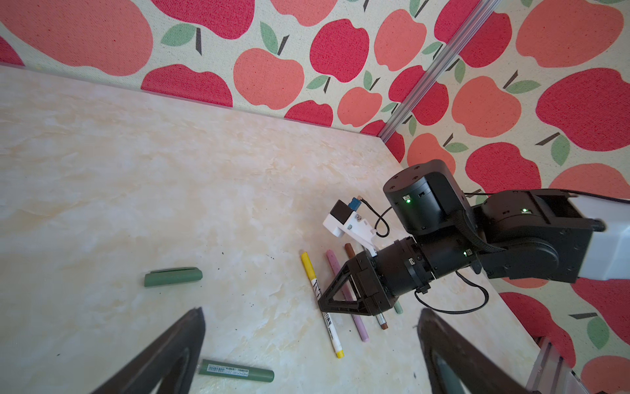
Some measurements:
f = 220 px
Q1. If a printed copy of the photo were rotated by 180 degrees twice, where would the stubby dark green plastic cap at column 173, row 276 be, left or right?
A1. left

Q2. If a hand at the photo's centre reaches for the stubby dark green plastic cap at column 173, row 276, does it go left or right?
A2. left

